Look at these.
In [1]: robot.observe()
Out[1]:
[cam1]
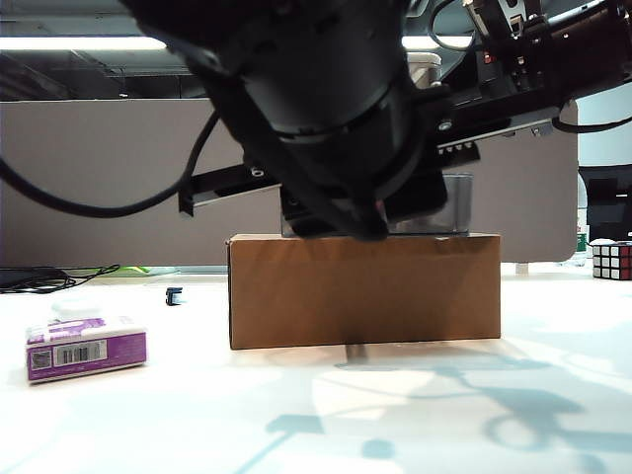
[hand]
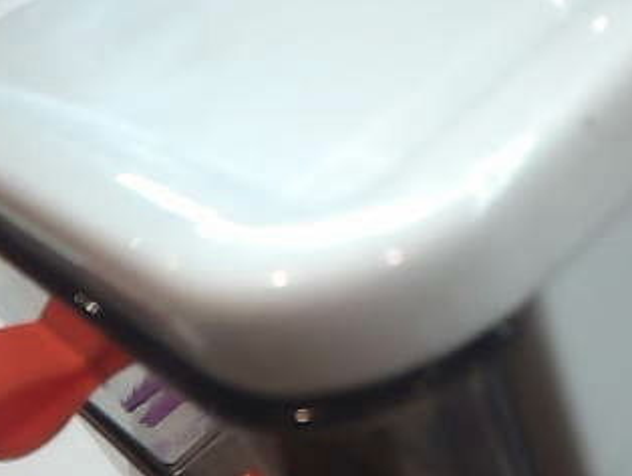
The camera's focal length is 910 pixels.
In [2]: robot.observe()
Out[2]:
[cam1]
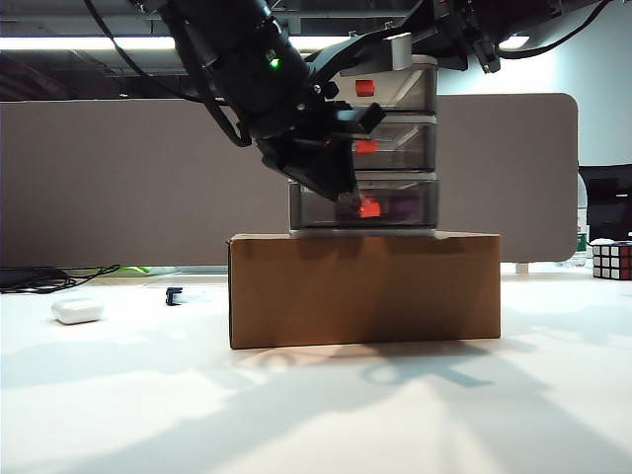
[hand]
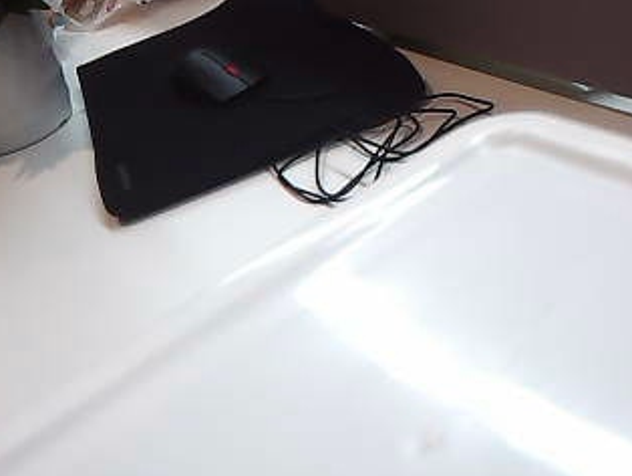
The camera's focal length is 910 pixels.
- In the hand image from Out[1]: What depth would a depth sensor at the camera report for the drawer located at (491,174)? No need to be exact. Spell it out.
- six centimetres
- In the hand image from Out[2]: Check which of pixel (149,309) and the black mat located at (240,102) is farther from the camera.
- the black mat located at (240,102)
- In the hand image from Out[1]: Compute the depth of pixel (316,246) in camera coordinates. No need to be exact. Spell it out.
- six centimetres
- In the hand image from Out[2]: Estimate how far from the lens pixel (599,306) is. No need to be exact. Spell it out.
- forty-eight centimetres
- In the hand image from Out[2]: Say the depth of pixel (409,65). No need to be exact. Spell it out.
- eighty centimetres
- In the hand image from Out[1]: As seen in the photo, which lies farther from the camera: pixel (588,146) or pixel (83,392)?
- pixel (83,392)
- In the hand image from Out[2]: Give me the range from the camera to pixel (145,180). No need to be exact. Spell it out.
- seventy-five centimetres
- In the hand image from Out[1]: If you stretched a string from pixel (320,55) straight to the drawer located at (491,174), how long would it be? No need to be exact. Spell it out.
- three centimetres
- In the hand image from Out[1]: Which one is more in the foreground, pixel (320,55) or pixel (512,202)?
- pixel (512,202)
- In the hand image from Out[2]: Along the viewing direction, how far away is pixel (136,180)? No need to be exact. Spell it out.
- seventy-six centimetres
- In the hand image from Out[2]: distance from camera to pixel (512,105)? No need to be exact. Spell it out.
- seventy-two centimetres
